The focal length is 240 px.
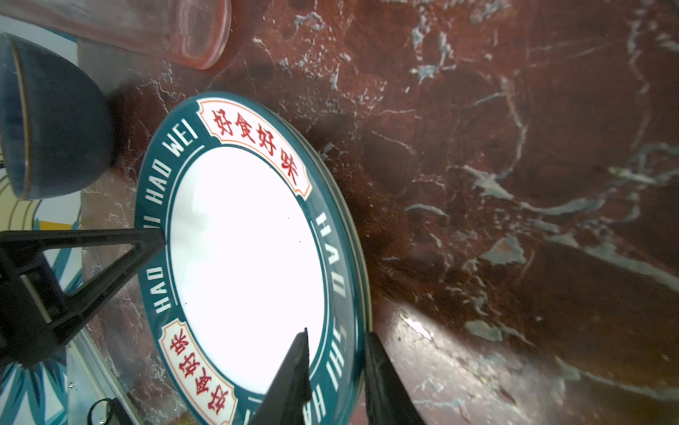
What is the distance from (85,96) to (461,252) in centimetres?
33.9

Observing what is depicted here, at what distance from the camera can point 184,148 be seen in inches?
6.21

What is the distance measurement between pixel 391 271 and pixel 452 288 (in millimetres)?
27

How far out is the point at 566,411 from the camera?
0.286ft

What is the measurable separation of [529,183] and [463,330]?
62mm

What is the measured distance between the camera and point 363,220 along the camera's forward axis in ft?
0.400

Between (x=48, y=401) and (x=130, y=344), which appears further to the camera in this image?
(x=48, y=401)

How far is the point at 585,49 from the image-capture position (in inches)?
3.03

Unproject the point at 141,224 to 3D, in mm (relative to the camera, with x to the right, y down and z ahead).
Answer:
(-152, 12, 189)

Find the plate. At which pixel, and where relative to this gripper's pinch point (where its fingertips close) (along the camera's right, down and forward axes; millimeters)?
[245, 258], offset (-54, -21, 58)

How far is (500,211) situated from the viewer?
3.63 inches

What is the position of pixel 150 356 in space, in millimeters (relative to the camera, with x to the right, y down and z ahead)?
(-208, 159, 272)

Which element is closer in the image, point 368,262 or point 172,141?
point 368,262

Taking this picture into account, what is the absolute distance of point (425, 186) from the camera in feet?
0.346

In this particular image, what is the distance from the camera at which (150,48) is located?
0.142 m

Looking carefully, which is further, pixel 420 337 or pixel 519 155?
pixel 420 337

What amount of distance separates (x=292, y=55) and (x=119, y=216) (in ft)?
0.938

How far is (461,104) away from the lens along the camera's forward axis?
96 mm
